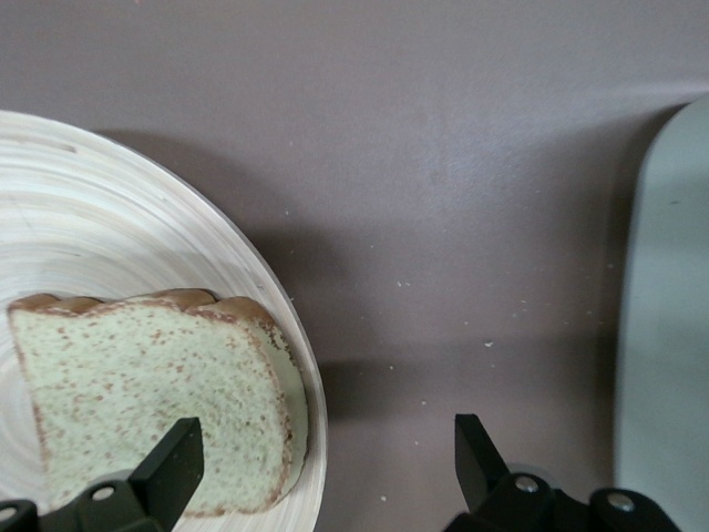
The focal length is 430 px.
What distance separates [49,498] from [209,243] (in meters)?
0.18

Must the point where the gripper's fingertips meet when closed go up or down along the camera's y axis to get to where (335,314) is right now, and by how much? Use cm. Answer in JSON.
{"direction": "up", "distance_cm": 3.4}

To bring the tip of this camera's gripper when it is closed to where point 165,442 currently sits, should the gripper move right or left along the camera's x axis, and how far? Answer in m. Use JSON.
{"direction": "left", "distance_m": 0.047}

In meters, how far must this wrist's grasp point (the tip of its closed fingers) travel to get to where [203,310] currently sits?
0.07

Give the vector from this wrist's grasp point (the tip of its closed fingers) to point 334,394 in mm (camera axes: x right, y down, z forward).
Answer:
(-2, 11, 76)

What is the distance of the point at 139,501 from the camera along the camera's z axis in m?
0.11

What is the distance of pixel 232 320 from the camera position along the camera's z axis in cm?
18.3

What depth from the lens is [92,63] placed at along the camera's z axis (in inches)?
8.82

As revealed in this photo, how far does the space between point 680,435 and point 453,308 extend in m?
0.11

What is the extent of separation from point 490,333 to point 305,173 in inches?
5.17

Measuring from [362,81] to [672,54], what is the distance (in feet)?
0.51

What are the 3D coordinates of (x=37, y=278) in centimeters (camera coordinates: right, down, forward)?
(-16.7, 0.6, 22.1)

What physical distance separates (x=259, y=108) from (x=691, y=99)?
0.22 metres

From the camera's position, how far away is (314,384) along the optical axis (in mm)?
195

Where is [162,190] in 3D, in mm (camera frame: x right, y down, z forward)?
(-86, -34, 189)

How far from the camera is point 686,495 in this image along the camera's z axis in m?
0.17

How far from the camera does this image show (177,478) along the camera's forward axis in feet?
0.42

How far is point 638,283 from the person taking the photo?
20.0 cm

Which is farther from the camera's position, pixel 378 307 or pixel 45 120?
pixel 378 307

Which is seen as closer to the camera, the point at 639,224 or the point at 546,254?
the point at 639,224

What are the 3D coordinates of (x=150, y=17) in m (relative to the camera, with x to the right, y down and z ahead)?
(-0.107, -0.130, 0.220)

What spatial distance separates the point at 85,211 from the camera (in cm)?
20.4

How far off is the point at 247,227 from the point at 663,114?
223 millimetres

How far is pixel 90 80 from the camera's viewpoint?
0.23 m
